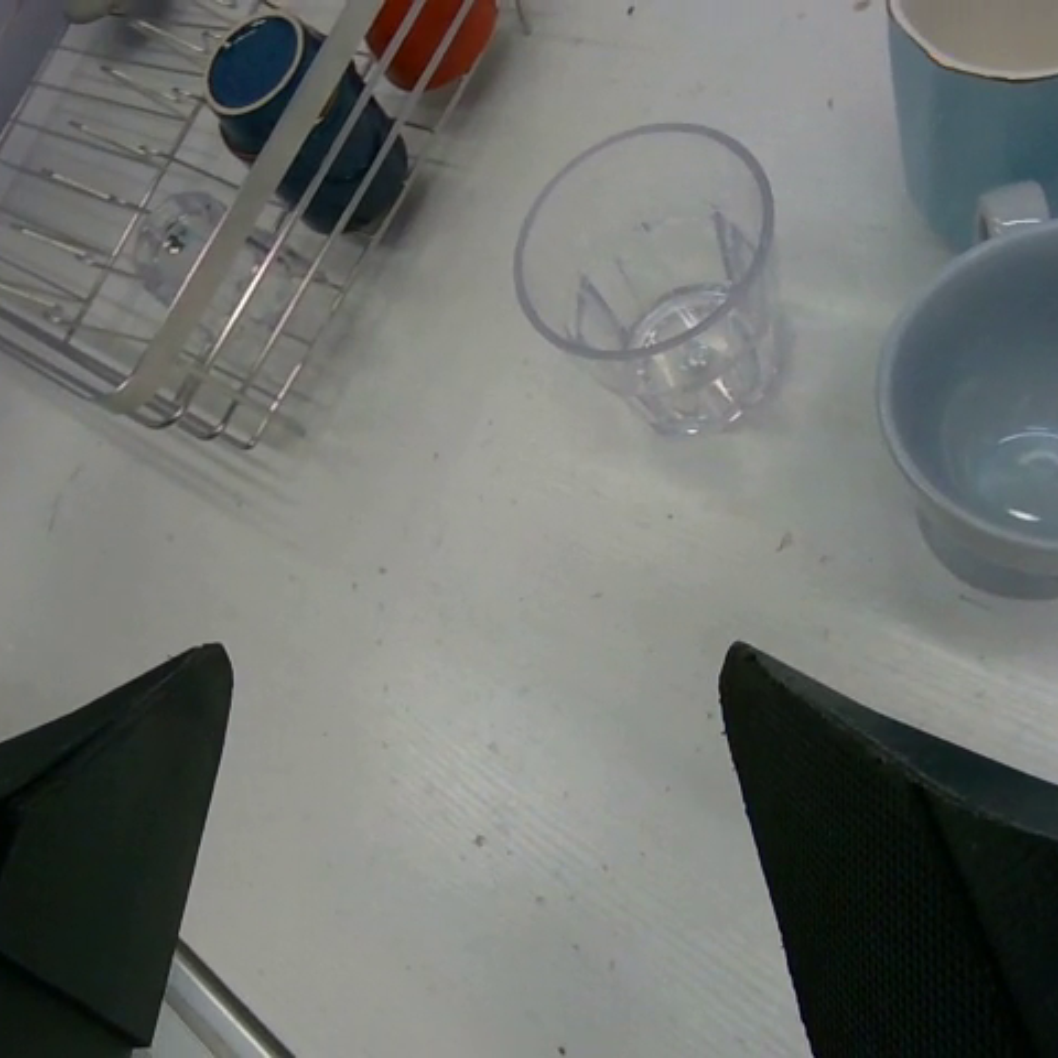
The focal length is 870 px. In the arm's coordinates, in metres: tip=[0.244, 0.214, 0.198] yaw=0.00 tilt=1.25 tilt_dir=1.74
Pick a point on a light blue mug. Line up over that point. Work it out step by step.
Light blue mug: pixel (1017, 89)
Spot straight below the gripper: (710, 746)
Offset right in the image ≈ 0.112 m
Offset up in the image ≈ 0.141 m
Image right, in the arm's axes = (cos(yaw), sin(yaw)) = (cos(0.00), sin(0.00)) = (1.000, 0.000)
Image up, in the arm's axes = (-sin(yaw), cos(yaw)) = (0.000, 1.000)
Move = offset right * image right + offset up * image up = 0.112 * (1.000, 0.000) + 0.141 * (0.000, 1.000) = (0.112, 0.141) m
Target = tip + move = (0.244, 0.214) + (0.112, 0.141) = (0.356, 0.355) m
Distance to move = sqrt(0.112^2 + 0.141^2) = 0.180 m
Lined up before the move (within 0.02 m)? 0.180 >= 0.02, so no
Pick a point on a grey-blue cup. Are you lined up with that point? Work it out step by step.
Grey-blue cup: pixel (1021, 375)
Spot straight below the gripper: (710, 746)
Offset right in the image ≈ 0.109 m
Offset up in the image ≈ 0.093 m
Image right, in the arm's axes = (cos(yaw), sin(yaw)) = (cos(0.00), sin(0.00)) = (1.000, 0.000)
Image up, in the arm's axes = (-sin(yaw), cos(yaw)) = (0.000, 1.000)
Move = offset right * image right + offset up * image up = 0.109 * (1.000, 0.000) + 0.093 * (0.000, 1.000) = (0.109, 0.093) m
Target = tip + move = (0.244, 0.214) + (0.109, 0.093) = (0.353, 0.307) m
Distance to move = sqrt(0.109^2 + 0.093^2) = 0.143 m
Lined up (within 0.02 m)? 0.143 >= 0.02, so no
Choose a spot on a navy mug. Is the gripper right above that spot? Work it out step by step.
Navy mug: pixel (256, 71)
Spot straight below the gripper: (710, 746)
Offset right in the image ≈ -0.132 m
Offset up in the image ≈ 0.262 m
Image right, in the arm's axes = (cos(yaw), sin(yaw)) = (cos(0.00), sin(0.00)) = (1.000, 0.000)
Image up, in the arm's axes = (-sin(yaw), cos(yaw)) = (0.000, 1.000)
Move = offset right * image right + offset up * image up = -0.132 * (1.000, 0.000) + 0.262 * (0.000, 1.000) = (-0.132, 0.262) m
Target = tip + move = (0.244, 0.214) + (-0.132, 0.262) = (0.112, 0.476) m
Distance to move = sqrt((-0.132)^2 + 0.262^2) = 0.293 m
Lined up (within 0.02 m)? 0.293 >= 0.02, so no
